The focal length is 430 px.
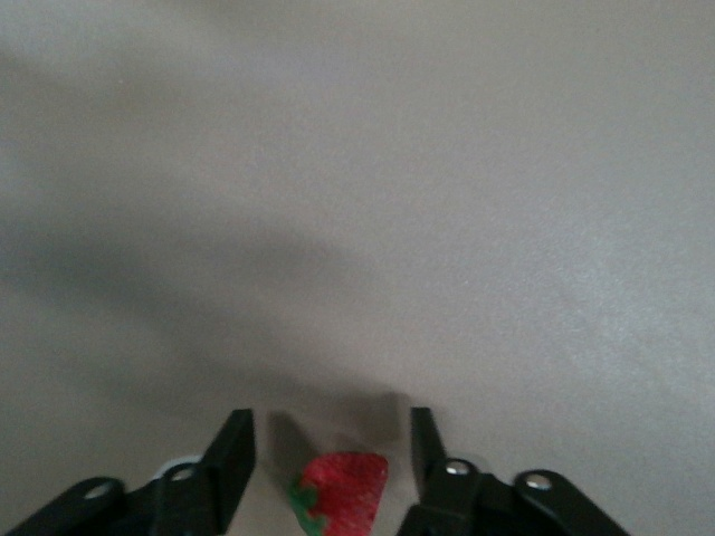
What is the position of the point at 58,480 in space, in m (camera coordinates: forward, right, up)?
(0.173, -0.122, -0.085)

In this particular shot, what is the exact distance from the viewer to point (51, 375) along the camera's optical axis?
0.176 meters

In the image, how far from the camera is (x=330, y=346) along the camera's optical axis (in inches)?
6.64

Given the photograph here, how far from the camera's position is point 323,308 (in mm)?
169

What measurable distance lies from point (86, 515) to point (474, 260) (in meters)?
0.139

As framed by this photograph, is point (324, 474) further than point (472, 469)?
Yes

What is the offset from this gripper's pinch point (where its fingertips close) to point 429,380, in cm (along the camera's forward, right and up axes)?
(0.2, 3.7, 1.7)

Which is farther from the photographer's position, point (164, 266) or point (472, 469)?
point (164, 266)

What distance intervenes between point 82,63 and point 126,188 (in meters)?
0.058

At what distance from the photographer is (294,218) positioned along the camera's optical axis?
172mm

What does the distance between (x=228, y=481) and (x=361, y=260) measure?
8.8 centimetres

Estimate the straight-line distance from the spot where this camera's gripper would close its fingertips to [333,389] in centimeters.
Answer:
1.4

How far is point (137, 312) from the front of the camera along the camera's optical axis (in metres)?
0.174

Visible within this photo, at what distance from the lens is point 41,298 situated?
0.177 m

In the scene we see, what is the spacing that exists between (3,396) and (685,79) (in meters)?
0.299

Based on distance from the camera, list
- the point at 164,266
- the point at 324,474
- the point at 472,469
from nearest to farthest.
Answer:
the point at 472,469
the point at 324,474
the point at 164,266

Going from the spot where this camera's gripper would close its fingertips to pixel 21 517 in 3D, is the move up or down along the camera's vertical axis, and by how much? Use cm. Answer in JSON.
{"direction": "down", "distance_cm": 4.0}

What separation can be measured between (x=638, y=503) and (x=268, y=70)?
0.220 meters

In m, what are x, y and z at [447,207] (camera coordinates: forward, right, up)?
(0.168, 0.034, 0.024)

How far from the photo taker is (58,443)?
17.4cm

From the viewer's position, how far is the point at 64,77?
0.592 feet

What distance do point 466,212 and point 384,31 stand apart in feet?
0.261

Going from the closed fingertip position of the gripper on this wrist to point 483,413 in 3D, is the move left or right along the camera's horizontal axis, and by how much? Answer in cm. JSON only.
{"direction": "right", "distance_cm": 5.8}

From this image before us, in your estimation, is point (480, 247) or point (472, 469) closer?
point (472, 469)

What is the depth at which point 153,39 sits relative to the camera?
0.179m

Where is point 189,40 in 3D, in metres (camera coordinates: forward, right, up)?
(0.177, -0.071, 0.095)

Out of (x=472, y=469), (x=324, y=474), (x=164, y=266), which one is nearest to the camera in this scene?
(x=472, y=469)
